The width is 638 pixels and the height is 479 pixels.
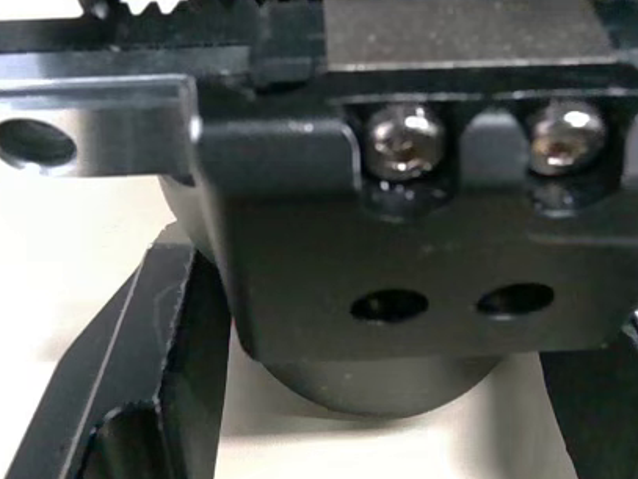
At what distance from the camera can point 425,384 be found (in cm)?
8.0

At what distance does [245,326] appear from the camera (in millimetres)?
56

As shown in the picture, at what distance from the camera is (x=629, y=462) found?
66 millimetres

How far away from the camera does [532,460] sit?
0.294ft

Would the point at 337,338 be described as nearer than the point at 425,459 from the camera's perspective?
Yes

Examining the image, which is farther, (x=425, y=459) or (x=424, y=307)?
(x=425, y=459)

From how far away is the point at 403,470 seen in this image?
90 mm

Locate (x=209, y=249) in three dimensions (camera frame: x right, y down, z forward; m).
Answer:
(-0.012, 0.001, 0.070)

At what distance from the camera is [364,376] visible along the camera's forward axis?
0.08 m

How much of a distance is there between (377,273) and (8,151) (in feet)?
0.11

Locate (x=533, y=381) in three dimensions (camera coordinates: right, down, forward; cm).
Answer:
(3.3, 2.2, 9.6)

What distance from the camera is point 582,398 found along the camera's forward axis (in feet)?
0.24

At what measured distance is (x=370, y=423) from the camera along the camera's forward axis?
94 mm

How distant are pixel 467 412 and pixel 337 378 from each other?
2.8cm

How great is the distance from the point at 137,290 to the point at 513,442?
0.06 meters

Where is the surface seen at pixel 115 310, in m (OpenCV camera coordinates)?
(-0.023, 0.008, 0.069)

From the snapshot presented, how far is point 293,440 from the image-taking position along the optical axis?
0.09 m
